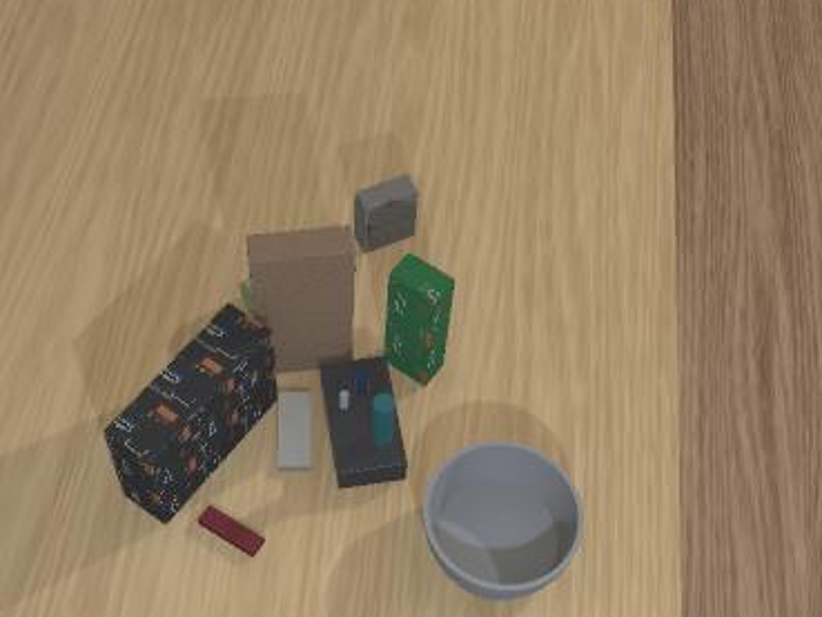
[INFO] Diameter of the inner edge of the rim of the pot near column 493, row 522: 124 mm
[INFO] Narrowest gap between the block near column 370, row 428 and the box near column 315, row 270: 12 mm
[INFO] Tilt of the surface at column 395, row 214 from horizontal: 90°
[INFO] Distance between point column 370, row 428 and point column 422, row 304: 126 mm
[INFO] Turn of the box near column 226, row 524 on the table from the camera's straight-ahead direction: 63°
